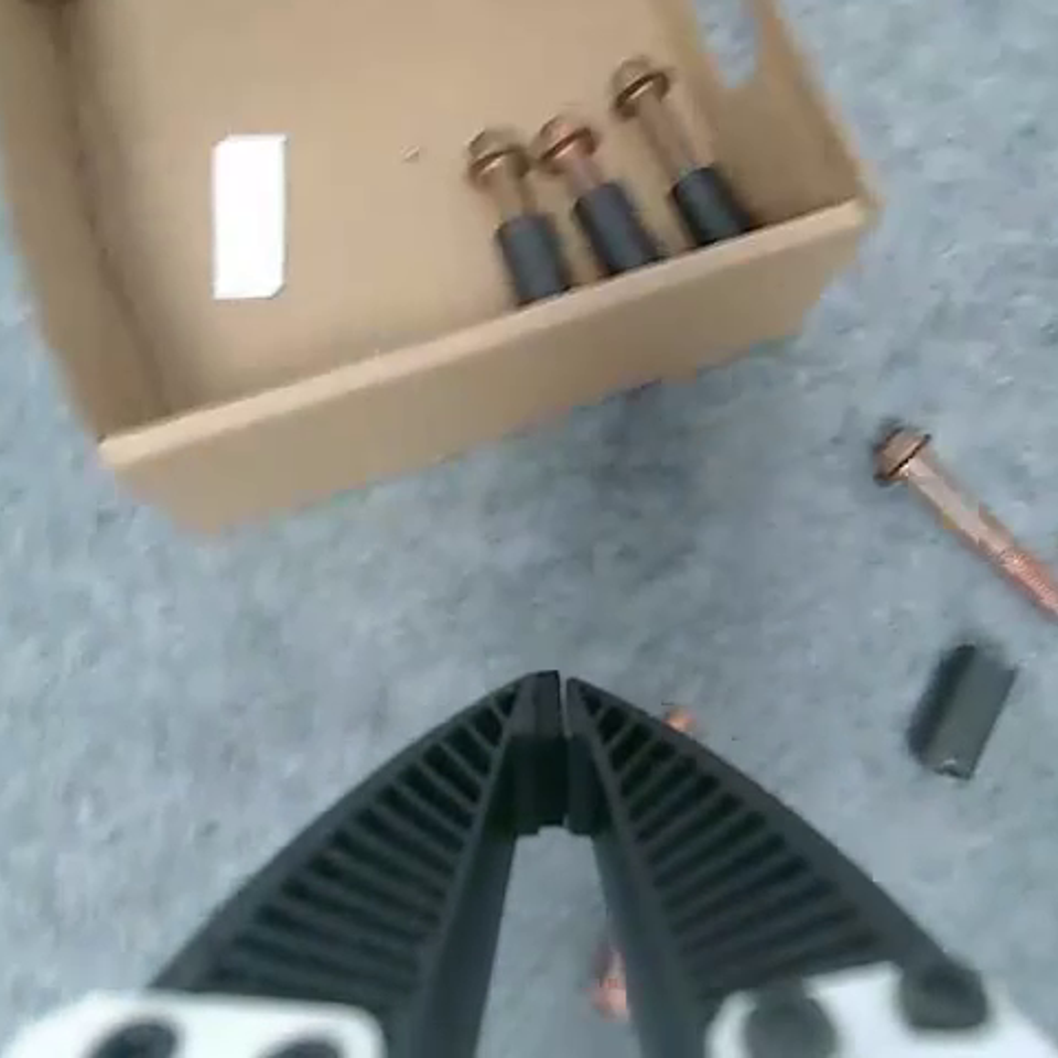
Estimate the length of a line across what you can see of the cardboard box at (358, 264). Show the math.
Real span ≈ 19.7 cm
Edge pixels: (27, 264), (843, 264)
Apparent span = 843 − 27 = 816 px
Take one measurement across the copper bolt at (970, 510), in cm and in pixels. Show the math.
Real span ≈ 6.3 cm
Edge pixels: (879, 439), (1052, 575)
Apparent span = √((1052 − 879)² + (575 − 439)²) = 220 px
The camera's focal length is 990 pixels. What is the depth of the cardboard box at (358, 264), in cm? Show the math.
Distance = focal length × real span ÷ apparent span = 990 × 19.7 ÷ 816 = 23.9 cm
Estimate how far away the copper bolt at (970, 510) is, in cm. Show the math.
Distance = focal length × real span ÷ apparent span = 990 × 6.3 ÷ 220 = 28.4 cm
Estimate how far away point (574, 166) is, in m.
0.298
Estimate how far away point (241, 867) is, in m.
0.258
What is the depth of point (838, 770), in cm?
27.8
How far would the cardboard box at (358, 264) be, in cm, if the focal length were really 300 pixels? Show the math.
Distance = focal length × real span ÷ apparent span = 300 × 19.7 ÷ 816 = 7.2 cm
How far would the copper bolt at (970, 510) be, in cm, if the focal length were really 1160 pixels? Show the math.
Distance = focal length × real span ÷ apparent span = 1160 × 6.3 ÷ 220 = 33.2 cm
